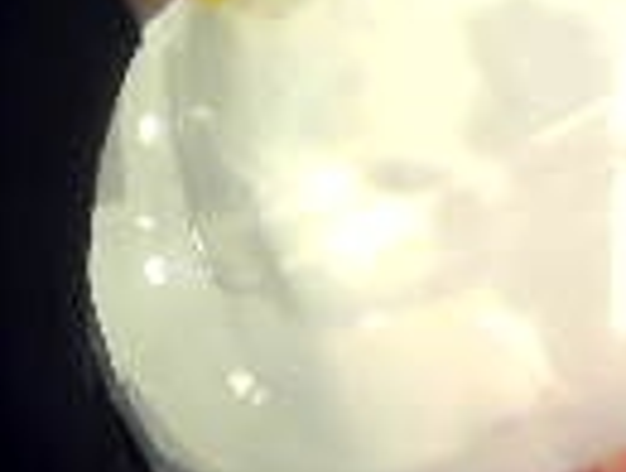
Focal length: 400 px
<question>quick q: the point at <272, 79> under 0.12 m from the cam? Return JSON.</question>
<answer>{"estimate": false}</answer>
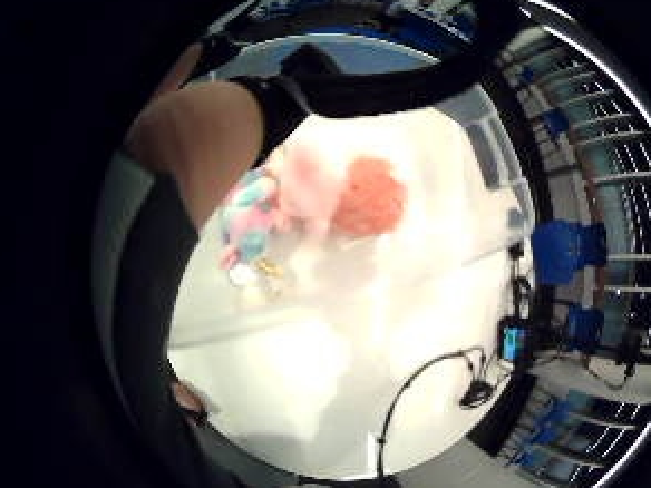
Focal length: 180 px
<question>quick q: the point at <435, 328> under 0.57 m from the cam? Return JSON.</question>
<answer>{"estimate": true}</answer>
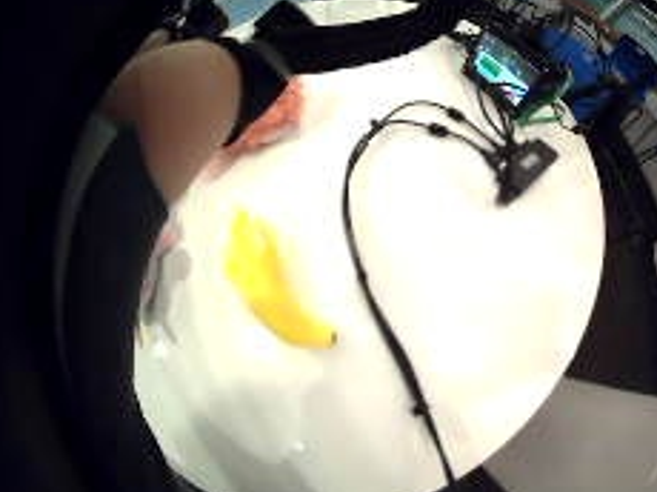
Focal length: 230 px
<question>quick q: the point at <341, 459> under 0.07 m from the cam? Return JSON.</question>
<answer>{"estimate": false}</answer>
